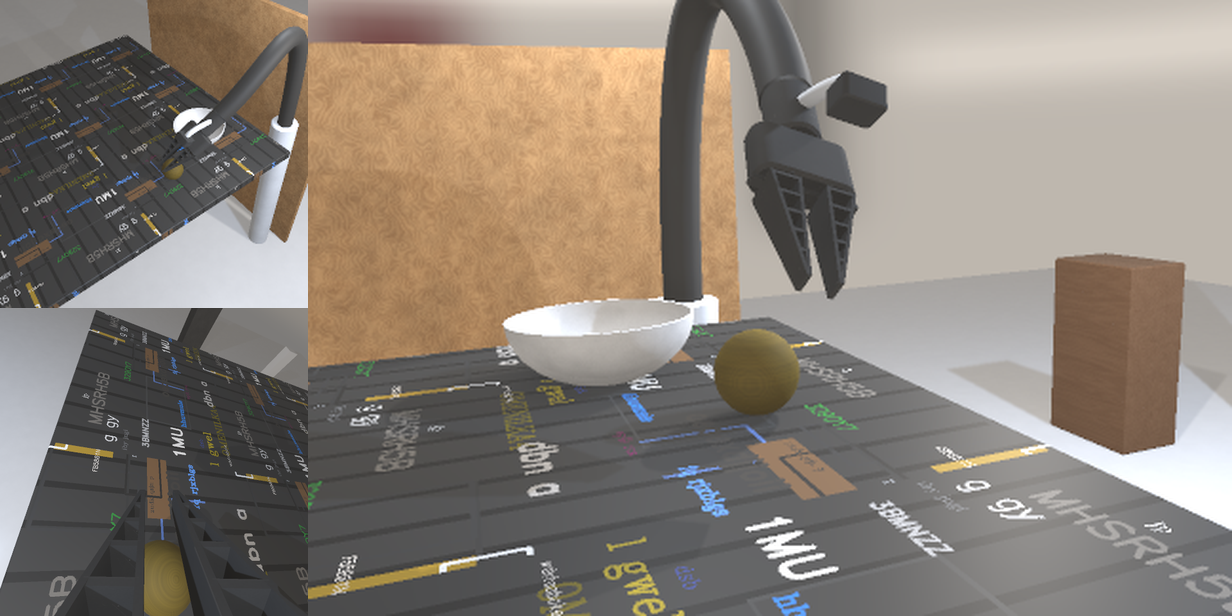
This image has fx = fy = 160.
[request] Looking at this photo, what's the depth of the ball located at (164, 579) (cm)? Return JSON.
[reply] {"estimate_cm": 14.2}
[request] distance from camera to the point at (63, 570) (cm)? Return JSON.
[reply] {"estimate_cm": 16.7}
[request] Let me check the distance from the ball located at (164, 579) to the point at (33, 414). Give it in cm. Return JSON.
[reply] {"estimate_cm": 124.1}
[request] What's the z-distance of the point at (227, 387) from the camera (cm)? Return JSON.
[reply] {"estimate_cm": 50.2}
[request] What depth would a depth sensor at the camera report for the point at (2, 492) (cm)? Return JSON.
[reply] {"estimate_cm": 75.3}
